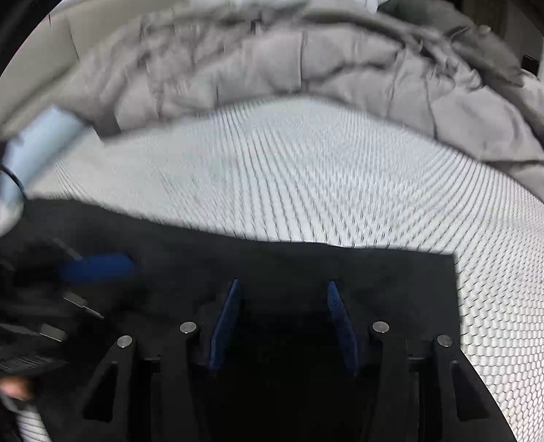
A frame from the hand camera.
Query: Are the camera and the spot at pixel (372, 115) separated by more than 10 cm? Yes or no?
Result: yes
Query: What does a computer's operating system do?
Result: It manages the computer's hardware and lets other programs run on it.
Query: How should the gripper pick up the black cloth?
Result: Pinch a fold or edge gently.
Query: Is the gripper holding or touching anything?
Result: The gripper's fingers are up against the black cloth, but it isn't clear whether they are gripping it.
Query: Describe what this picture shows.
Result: A dark gripper reaches over a black cloth lying on a white surface with a small dark pattern, with rumpled grey fabric behind it.
